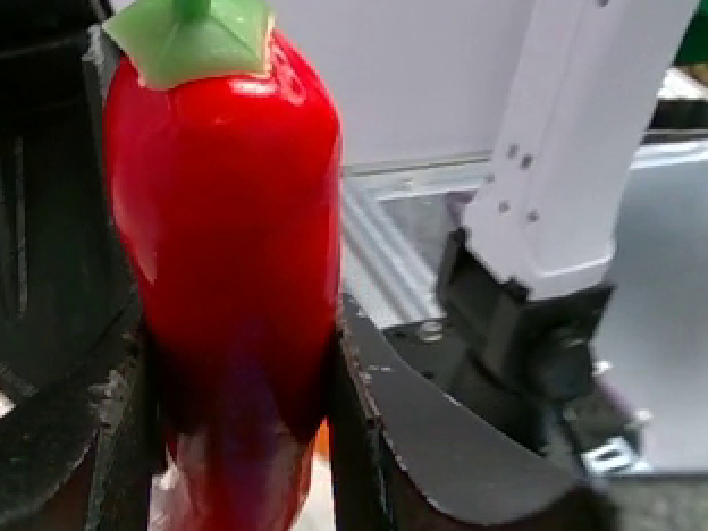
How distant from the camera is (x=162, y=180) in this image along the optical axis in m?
0.107

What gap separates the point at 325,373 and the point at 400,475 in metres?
0.049

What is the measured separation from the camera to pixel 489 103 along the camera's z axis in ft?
2.732

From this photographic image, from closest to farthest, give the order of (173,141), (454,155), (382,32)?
(173,141), (382,32), (454,155)

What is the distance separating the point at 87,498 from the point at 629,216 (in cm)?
78.0

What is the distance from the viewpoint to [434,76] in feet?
2.585

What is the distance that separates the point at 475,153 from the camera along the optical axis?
2.818 ft

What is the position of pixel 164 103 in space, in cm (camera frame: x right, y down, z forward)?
(-2.3, -1.9, 10.3)

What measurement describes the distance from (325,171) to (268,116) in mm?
13

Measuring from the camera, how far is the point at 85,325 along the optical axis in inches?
5.61

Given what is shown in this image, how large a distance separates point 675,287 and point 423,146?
0.809 ft

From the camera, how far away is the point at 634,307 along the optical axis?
71.5 centimetres

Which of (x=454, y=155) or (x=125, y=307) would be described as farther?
(x=454, y=155)

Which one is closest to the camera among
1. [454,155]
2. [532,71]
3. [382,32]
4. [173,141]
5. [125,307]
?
[173,141]

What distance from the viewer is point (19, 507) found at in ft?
0.220

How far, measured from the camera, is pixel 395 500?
0.092 m

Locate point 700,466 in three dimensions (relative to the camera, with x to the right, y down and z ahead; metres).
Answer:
(0.214, 0.124, 0.590)

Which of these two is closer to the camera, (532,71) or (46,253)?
(46,253)

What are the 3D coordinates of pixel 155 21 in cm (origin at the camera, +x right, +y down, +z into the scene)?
(-2.4, -2.9, 10.3)

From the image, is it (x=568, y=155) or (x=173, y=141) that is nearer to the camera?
(x=173, y=141)

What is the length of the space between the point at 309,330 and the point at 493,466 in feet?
0.159

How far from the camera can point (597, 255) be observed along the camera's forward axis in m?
0.452

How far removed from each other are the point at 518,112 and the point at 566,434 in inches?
9.36
